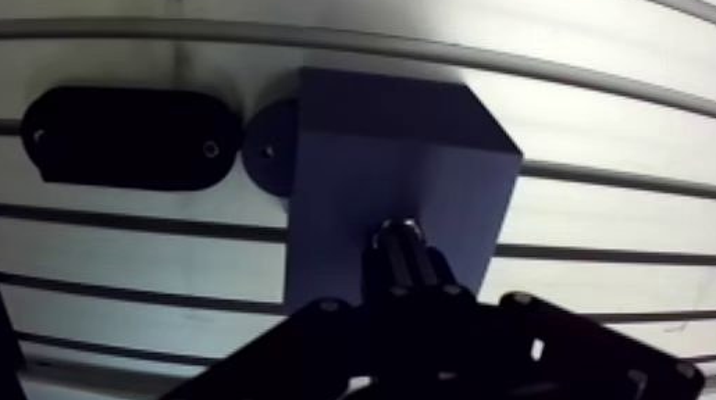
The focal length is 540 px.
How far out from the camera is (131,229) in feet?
0.836

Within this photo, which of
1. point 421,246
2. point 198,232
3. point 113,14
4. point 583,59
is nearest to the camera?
point 421,246

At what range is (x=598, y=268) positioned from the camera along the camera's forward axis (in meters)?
0.295

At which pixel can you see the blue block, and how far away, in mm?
(394, 159), 169 mm

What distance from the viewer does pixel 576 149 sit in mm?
251

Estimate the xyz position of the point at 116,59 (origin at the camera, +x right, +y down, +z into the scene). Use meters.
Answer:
(-0.104, -0.062, 0.209)

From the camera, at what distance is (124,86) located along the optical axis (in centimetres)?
21.6

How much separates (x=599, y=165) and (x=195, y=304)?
0.232 m

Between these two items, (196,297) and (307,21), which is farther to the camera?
(196,297)

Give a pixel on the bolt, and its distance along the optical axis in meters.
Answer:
(403, 245), 0.167 meters

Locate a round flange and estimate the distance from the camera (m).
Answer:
(267, 165), 0.231 m

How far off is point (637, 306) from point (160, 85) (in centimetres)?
31.5

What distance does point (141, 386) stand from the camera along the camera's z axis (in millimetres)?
309

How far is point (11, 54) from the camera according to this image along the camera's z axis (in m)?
0.200

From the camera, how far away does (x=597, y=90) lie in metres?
0.238

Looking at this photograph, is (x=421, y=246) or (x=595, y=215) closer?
(x=421, y=246)

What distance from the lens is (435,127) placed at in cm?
18.2

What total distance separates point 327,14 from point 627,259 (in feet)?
0.752

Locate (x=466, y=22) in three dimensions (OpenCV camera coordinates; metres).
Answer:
(0.047, -0.075, 0.216)

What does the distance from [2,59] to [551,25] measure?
0.252 metres
